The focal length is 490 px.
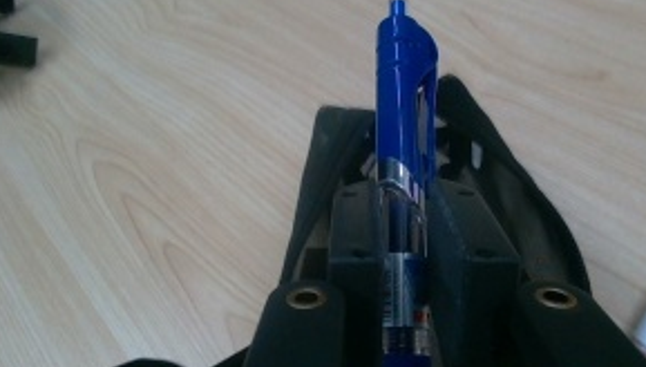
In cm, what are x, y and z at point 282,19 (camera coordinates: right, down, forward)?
(-2.7, -11.5, 34.8)

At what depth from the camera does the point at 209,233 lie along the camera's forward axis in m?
0.261

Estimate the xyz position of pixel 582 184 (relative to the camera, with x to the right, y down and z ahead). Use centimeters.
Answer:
(12.2, 0.0, 22.1)

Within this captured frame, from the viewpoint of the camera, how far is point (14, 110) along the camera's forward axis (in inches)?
14.49

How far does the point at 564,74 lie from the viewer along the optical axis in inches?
10.19

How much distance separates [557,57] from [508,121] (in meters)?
0.054

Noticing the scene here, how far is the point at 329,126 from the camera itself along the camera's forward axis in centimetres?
19.6

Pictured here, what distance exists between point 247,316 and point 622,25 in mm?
259

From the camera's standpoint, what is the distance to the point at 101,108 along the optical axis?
343mm

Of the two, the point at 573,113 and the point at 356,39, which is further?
the point at 356,39

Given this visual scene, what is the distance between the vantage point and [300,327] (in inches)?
2.57

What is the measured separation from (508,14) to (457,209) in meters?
0.250

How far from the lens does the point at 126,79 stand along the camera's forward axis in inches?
13.94

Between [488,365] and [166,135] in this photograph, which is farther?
[166,135]

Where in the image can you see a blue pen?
(403, 157)

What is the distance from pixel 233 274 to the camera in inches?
9.59

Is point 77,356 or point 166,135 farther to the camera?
point 166,135
